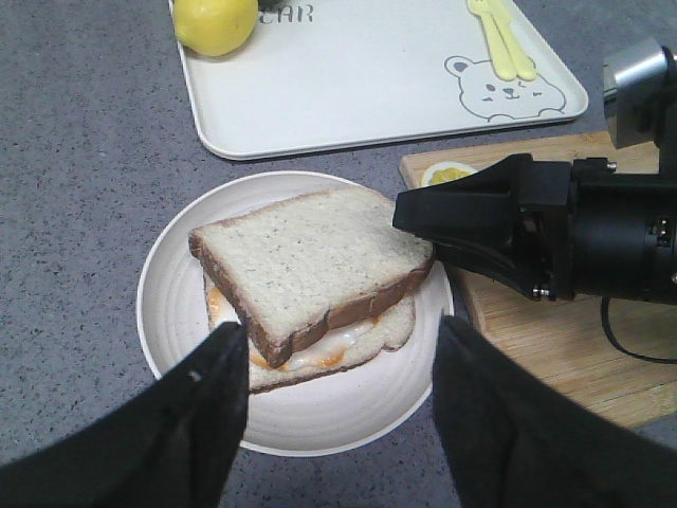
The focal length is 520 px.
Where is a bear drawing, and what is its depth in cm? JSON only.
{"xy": [498, 94], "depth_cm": 51.1}
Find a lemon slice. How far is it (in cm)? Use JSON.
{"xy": [449, 170], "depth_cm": 41.8}
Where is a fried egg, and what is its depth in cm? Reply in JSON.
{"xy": [216, 307], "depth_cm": 31.5}
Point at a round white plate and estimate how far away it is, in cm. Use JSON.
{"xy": [316, 419], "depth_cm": 30.7}
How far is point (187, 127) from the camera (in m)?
0.429
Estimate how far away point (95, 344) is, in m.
0.316
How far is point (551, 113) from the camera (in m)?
0.503
